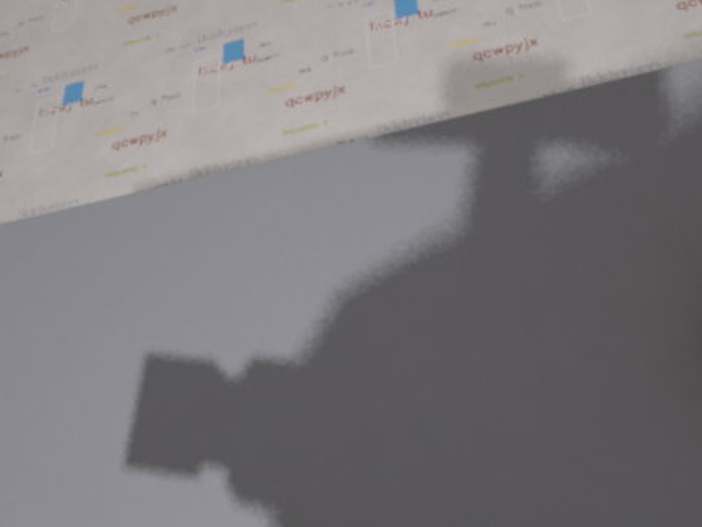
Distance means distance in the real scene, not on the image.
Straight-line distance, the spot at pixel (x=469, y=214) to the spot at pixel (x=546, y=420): 0.064 m.
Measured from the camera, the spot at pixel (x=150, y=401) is 0.221 m away.
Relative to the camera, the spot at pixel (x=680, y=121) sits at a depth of 0.218 m.
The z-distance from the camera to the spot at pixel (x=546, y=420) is 0.186 m.
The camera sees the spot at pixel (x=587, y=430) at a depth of 0.182 m.
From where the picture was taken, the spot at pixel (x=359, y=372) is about 0.207 m away.
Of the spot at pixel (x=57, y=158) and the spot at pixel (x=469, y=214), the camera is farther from the spot at pixel (x=57, y=158).
